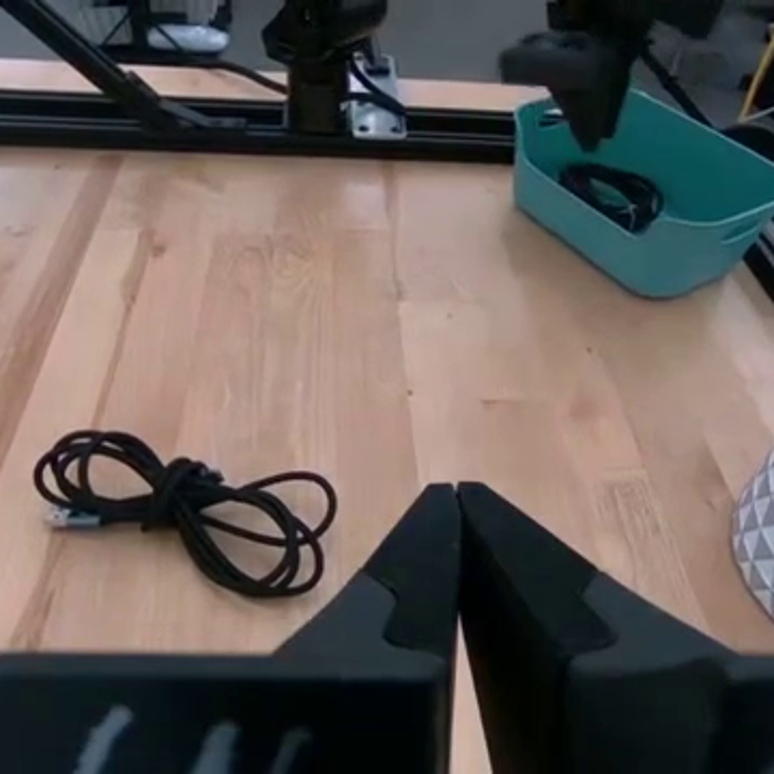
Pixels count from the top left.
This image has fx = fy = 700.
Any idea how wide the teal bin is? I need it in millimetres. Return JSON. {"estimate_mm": 206}
